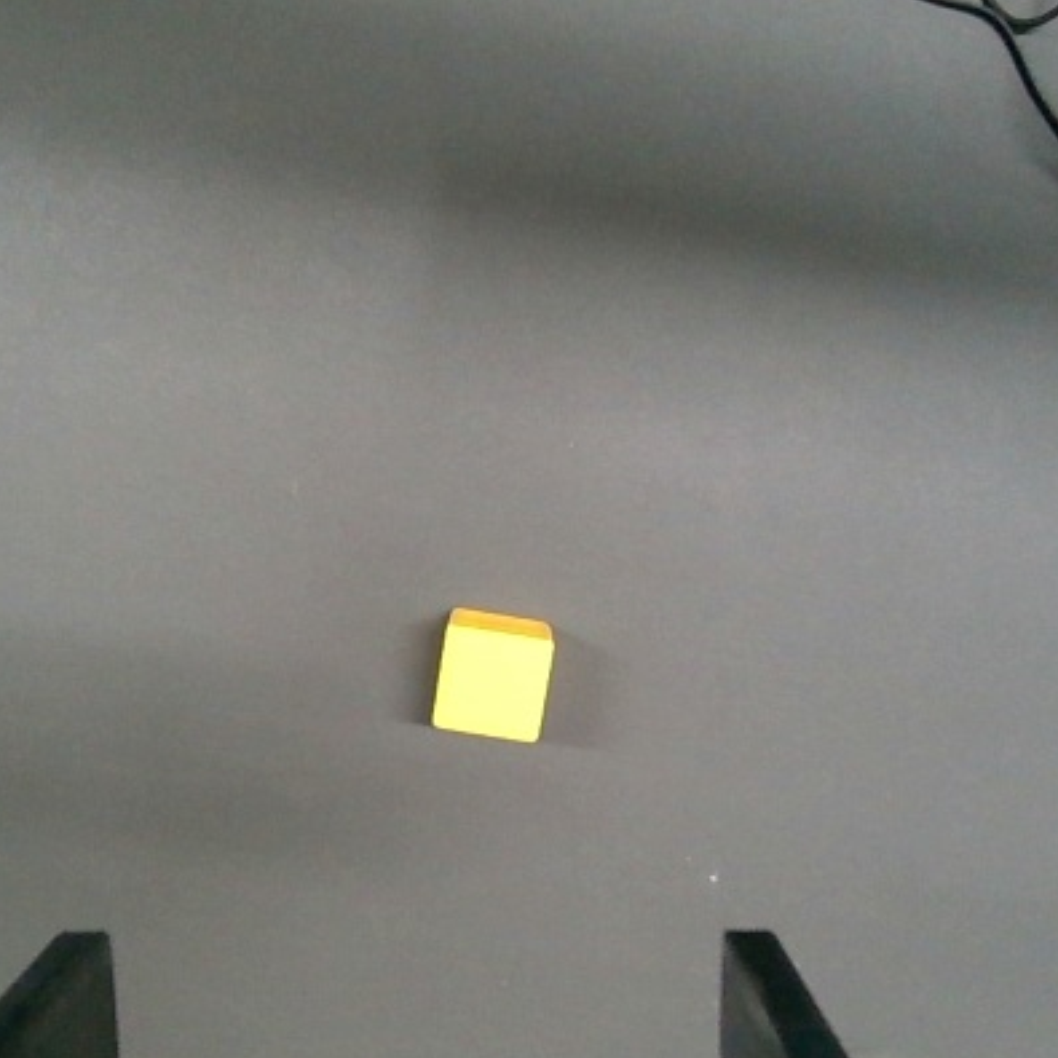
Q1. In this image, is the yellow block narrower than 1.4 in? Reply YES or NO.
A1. NO

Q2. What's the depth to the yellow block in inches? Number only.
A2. 18.9

